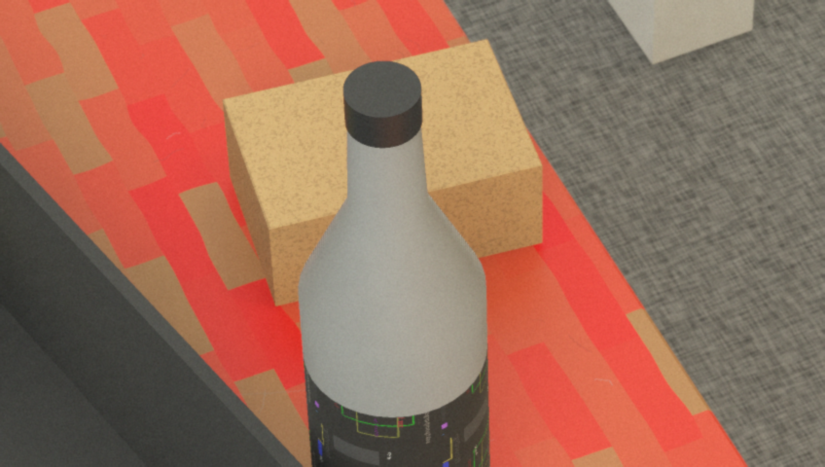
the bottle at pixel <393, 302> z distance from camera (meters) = 1.4
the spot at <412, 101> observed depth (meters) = 1.4
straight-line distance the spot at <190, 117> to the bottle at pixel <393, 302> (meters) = 0.4
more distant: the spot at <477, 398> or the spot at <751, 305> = spot at <751, 305>
